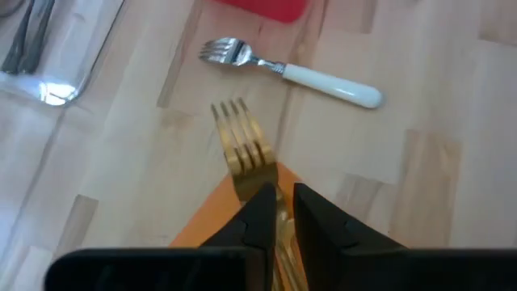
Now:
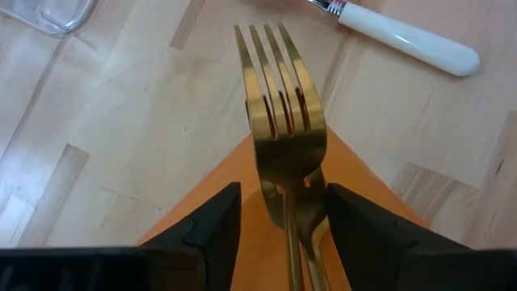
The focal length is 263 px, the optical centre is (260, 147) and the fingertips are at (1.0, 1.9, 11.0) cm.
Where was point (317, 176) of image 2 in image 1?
[280, 192]
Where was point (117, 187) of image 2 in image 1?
[125, 224]
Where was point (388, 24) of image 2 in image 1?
[319, 77]
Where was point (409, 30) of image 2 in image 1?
[333, 80]
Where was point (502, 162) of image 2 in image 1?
[408, 164]
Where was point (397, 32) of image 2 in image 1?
[325, 82]
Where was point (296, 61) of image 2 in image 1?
[253, 122]
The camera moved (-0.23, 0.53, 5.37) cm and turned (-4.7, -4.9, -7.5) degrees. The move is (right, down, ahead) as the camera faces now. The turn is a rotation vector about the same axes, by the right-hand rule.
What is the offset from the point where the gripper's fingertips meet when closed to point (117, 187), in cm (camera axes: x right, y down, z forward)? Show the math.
Match in image 1: (125, 224)
Lens distortion: small
With the camera's turn undone = (125, 224) rotated by (4.7, 4.9, 7.5) degrees = (147, 183)
Parallax in x = 147 - 117 = 30 px
Pixels from centre = 147 - 260 = -113 px
Depth = (focal length × move right - pixels from centre × move ahead) / parallax = (263 × (-0.23) - (-113) × 5.37) / 30 = (-60.49 - (-606.81)) / 30 = 546.32 / 30 = 18.2 cm
Right of the camera = (x - centre x) × depth / focal length = (117 - 260) × 18.2 / 263 = -9.9 cm
Down from the camera = (y - centre y) × depth / focal length = (187 - 147) × 18.2 / 263 = 2.8 cm
Offset = (right, down, depth) - fingertips = (-9.9, 2.8, 18.2) - (1.0, 1.9, 11.0) = (-10.9, 0.9, 7.2) cm
Would the fingertips close on that exact spot? no
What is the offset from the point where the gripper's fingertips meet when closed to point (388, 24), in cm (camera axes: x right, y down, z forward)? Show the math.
Match in image 1: (319, 77)
Lens distortion: small
With the camera's turn undone = (319, 77) rotated by (4.7, 4.9, 7.5) degrees = (356, 62)
Parallax in y = 62 - 24 = 38 px
Pixels from centre = 62 - 147 = -85 px
Depth = (focal length × move down - pixels from centre × move ahead) / parallax = (263 × 0.53 - (-85) × 5.37) / 38 = (139.39 - (-456.45)) / 38 = 595.84 / 38 = 15.7 cm
Right of the camera ≈ 7.8 cm
Down from the camera ≈ -7.5 cm
Offset = (right, down, depth) - fingertips = (7.8, -7.5, 15.7) - (1.0, 1.9, 11.0) = (6.8, -9.4, 4.7) cm
Would the fingertips close on that exact spot? no
